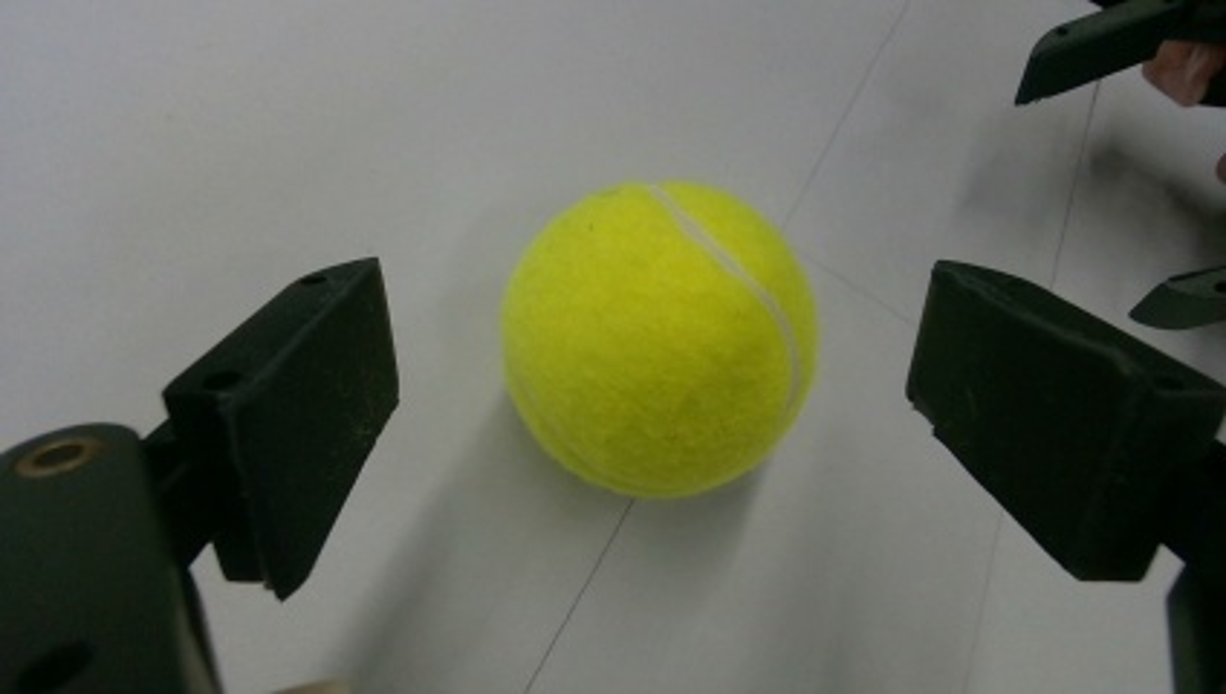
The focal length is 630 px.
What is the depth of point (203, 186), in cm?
16.5
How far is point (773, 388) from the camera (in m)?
0.112
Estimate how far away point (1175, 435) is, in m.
0.064
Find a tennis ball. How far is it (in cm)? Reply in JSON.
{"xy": [660, 310], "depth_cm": 10.5}
